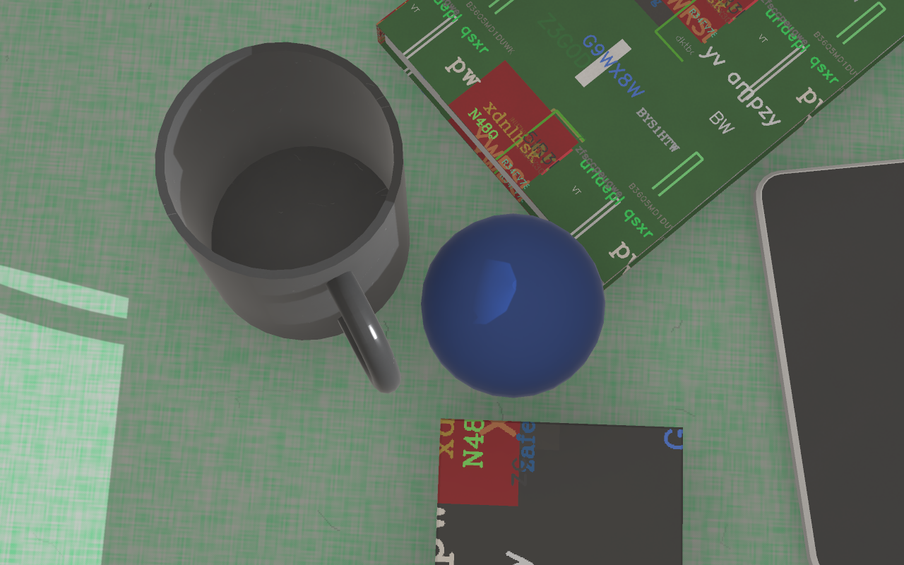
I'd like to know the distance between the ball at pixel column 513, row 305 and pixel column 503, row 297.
Around 0.004 m.

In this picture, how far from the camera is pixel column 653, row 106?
It's about 0.573 m away.

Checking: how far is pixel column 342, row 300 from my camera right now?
Approximately 0.482 m.

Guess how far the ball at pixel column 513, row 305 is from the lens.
Around 0.507 m.

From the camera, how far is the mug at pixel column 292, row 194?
Depth: 0.579 m.

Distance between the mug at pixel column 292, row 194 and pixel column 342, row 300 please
0.109 m

